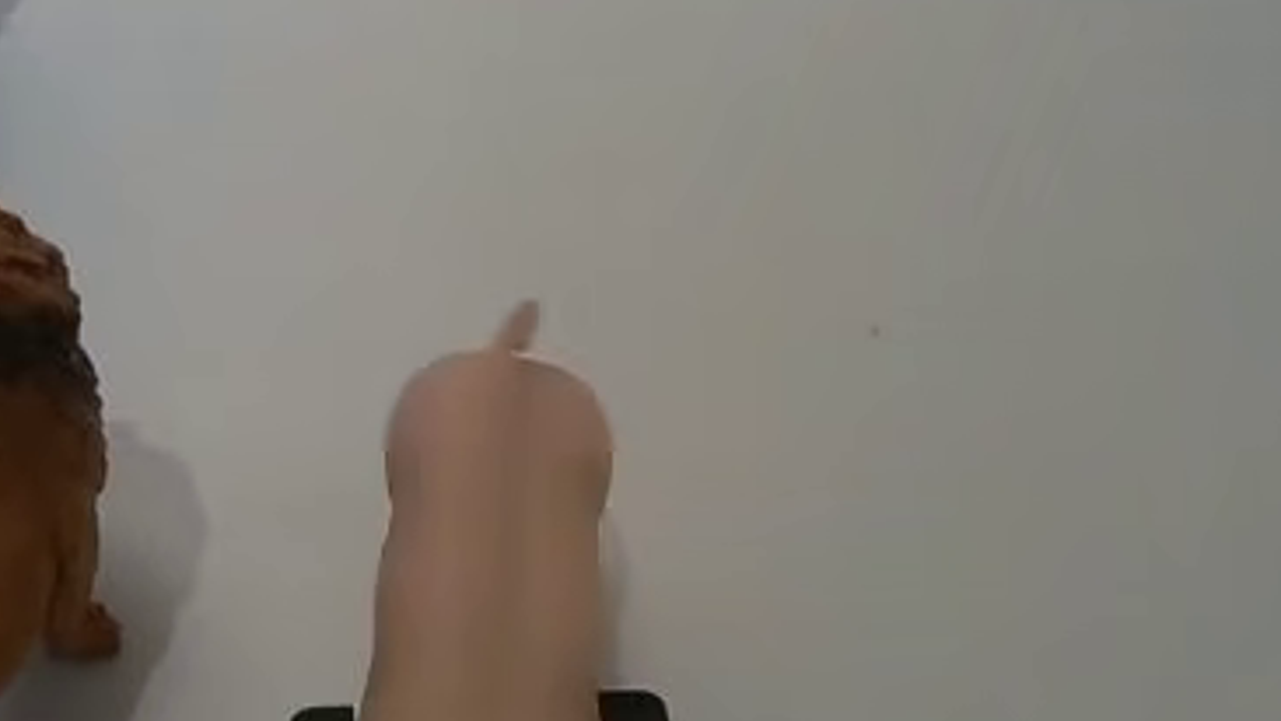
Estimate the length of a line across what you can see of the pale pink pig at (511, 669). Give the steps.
Actual span ≈ 2.8 cm
Edge pixels: (371, 666), (602, 671)
Span in pixels = √((602 - 371)² + (671 - 666)²) = 231 px
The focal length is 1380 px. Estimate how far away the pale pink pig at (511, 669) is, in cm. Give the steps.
Depth = focal length × actual span / span in pixels = 1380 × 2.8 / 231 = 16.7 cm
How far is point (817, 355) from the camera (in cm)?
23.4
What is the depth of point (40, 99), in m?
0.269
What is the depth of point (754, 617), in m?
0.210
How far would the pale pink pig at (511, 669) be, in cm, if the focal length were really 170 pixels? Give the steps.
Depth = focal length × actual span / span in pixels = 170 × 2.8 / 231 = 2.1 cm
